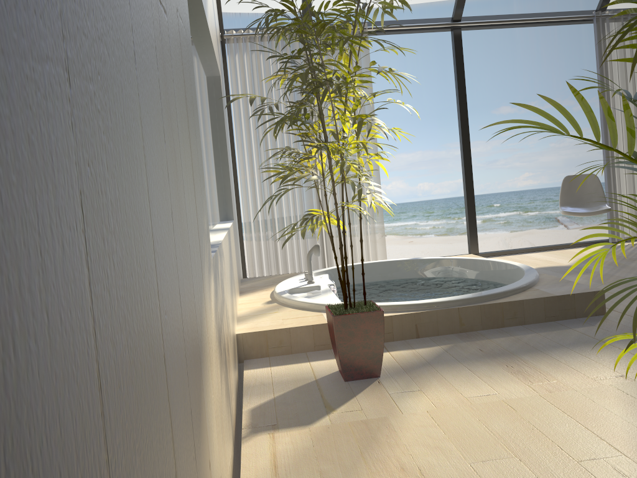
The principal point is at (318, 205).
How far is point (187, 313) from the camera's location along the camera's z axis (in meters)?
0.90

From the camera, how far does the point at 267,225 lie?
4582 millimetres

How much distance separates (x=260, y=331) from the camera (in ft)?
8.29

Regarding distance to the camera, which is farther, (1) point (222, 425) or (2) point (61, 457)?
(1) point (222, 425)

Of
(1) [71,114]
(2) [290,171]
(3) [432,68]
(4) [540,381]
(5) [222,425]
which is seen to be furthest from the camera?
(3) [432,68]

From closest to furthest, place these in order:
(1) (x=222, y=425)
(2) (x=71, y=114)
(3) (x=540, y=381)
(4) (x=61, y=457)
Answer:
(4) (x=61, y=457) → (2) (x=71, y=114) → (1) (x=222, y=425) → (3) (x=540, y=381)

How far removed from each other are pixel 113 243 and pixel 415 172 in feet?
49.5

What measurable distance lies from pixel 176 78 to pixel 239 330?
172 centimetres

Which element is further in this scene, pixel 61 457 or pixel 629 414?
pixel 629 414

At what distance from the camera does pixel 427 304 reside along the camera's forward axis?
2.66 meters

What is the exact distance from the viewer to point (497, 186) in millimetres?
15068

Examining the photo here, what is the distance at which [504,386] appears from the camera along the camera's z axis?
194 centimetres

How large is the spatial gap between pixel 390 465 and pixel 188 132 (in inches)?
39.9

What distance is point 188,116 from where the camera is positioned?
1217mm

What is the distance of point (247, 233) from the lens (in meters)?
4.58

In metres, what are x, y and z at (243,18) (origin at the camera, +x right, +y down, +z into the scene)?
(-1.98, -4.96, 14.56)

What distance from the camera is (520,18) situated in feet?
15.8

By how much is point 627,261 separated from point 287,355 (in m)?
2.97

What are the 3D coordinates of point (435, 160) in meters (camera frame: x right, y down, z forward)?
(3.22, -1.26, 15.21)

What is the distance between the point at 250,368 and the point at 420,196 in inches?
523

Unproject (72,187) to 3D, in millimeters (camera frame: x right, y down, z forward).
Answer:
(-166, -13, 371)

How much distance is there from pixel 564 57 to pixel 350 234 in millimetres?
14578

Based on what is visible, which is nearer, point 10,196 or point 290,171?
point 10,196
